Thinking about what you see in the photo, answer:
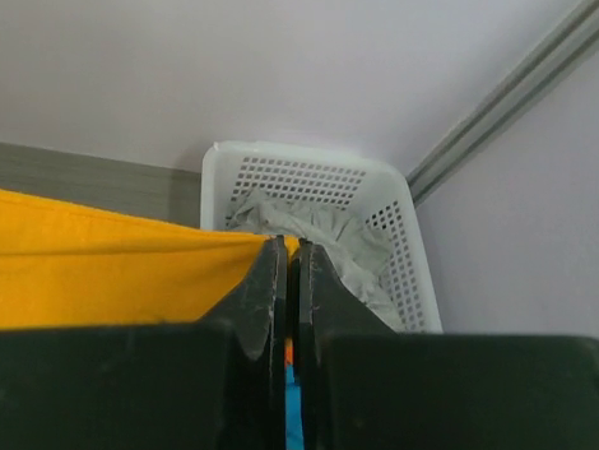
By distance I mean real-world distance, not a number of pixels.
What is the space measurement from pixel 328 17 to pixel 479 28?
149mm

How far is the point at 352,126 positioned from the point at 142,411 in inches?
22.92

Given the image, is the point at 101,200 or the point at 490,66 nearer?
the point at 490,66

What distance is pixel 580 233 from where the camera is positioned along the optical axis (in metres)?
0.451

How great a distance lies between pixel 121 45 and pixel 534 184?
434 mm

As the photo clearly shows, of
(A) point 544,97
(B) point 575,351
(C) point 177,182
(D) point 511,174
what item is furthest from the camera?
(C) point 177,182

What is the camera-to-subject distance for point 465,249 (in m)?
0.602

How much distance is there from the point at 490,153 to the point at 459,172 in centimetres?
5.7

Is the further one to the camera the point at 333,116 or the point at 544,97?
the point at 333,116

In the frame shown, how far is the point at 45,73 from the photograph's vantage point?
495 millimetres

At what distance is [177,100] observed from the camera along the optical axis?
0.538 metres

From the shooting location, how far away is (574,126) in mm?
467

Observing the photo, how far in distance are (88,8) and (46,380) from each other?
0.475 meters

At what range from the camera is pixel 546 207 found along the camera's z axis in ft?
1.614

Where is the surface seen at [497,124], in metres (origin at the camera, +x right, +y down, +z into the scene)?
(0.225, -0.114, 0.555)

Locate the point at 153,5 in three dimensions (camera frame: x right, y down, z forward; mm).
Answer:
(-129, -194, 429)

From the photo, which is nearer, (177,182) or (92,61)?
(92,61)

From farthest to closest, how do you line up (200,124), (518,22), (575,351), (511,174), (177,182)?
1. (177,182)
2. (200,124)
3. (511,174)
4. (518,22)
5. (575,351)

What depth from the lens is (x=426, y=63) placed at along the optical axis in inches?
19.86

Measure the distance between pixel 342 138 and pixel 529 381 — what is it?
59.3cm

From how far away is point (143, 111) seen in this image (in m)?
0.553

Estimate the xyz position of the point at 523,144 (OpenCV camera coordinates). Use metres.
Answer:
(0.241, -0.087, 0.527)

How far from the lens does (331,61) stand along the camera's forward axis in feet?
1.637
